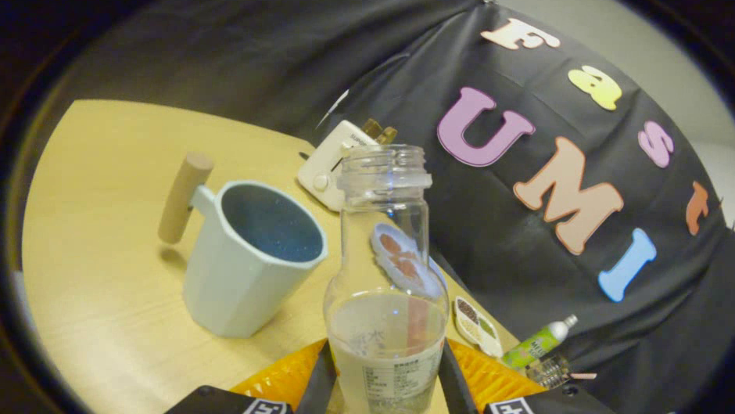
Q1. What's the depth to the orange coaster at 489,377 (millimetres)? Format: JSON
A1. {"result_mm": 79}

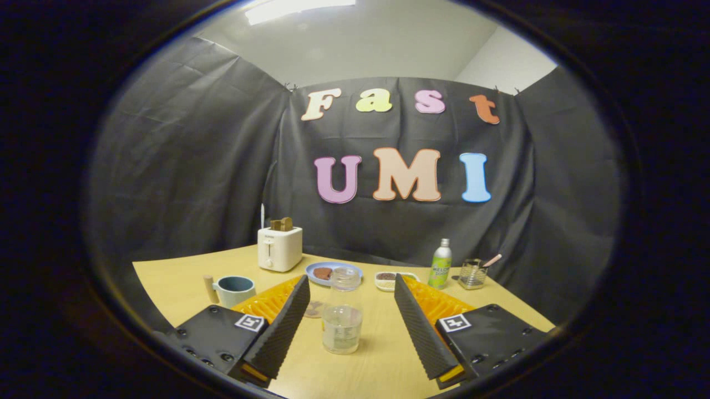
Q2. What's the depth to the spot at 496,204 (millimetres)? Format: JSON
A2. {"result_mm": 707}

